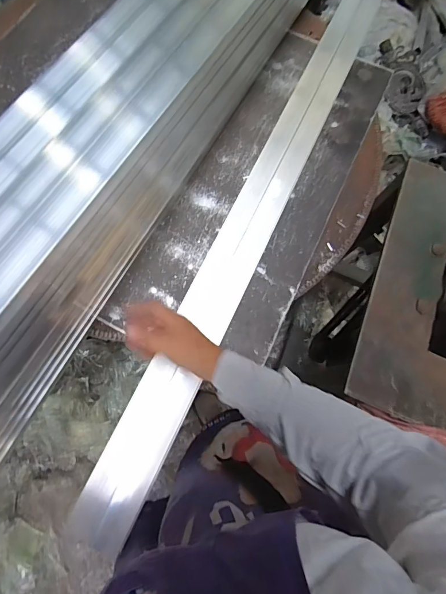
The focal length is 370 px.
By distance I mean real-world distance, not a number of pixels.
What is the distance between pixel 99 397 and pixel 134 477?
0.578 meters

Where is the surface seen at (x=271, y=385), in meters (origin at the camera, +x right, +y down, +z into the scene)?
(0.053, 0.097, 0.443)

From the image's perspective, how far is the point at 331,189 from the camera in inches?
34.37

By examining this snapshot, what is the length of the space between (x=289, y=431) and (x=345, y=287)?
1.017 m

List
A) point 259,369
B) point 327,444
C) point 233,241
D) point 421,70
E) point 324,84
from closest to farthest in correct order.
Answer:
point 327,444
point 259,369
point 233,241
point 324,84
point 421,70

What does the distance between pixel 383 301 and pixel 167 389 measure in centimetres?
41.3

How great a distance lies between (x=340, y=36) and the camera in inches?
36.49

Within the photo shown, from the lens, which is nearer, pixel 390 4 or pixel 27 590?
pixel 27 590

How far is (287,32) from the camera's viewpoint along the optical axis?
960mm

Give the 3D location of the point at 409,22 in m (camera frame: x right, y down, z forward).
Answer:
(0.693, -1.028, 1.308)

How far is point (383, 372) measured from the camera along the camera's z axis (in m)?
0.651

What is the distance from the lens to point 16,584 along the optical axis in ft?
3.723

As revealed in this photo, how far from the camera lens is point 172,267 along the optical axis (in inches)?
31.64

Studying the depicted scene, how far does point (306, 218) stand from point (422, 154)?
2.331 ft

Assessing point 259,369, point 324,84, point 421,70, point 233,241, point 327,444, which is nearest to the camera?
point 327,444

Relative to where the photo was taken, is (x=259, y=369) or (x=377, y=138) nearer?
(x=259, y=369)

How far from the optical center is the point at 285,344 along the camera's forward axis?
126.5 centimetres

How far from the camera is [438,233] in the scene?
710 millimetres

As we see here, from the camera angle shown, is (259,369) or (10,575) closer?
(259,369)

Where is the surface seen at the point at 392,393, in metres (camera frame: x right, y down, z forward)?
(0.272, 0.150, 0.647)

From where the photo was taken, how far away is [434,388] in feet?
2.141

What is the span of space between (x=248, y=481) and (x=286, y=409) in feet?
0.598

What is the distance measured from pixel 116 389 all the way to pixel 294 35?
1.184m
